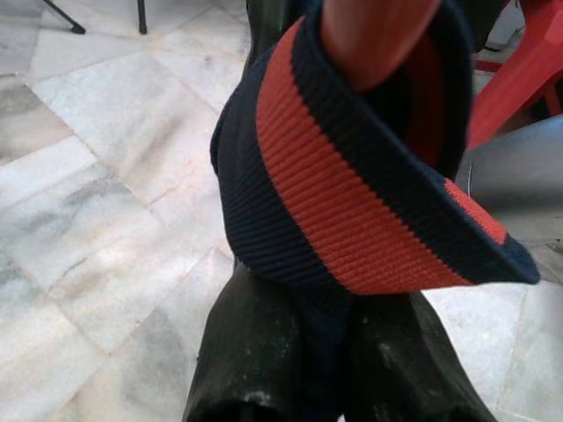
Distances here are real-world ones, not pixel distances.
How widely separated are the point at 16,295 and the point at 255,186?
84.6 cm

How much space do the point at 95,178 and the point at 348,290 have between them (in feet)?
2.966

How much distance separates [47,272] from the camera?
0.725 metres

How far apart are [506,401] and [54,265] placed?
3.172 feet

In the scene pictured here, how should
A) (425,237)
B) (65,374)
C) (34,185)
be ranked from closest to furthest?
(425,237) → (65,374) → (34,185)

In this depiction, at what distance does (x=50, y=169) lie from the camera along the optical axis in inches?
32.90

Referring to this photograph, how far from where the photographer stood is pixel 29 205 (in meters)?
0.789

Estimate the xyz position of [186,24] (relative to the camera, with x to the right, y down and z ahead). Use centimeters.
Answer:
(-30.3, -59.2, 109.9)

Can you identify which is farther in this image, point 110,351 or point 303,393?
point 110,351

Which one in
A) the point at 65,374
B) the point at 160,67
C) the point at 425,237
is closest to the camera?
the point at 425,237

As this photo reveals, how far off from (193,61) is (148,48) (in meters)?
0.140

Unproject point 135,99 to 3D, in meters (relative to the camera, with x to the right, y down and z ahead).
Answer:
(-0.400, -0.306, 0.951)

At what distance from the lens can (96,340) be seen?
679 millimetres

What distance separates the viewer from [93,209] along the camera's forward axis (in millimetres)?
799

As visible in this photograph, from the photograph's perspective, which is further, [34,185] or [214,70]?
[214,70]

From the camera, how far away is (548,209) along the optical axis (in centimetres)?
22.7

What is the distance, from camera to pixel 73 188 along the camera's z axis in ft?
2.680

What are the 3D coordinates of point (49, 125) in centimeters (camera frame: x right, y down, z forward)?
(-59.2, -22.3, 89.0)

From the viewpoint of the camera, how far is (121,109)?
0.933m

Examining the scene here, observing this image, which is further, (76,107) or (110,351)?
(76,107)

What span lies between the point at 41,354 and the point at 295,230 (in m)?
0.796

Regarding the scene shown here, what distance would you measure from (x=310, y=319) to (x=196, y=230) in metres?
0.780

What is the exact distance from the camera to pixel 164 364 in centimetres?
68.4
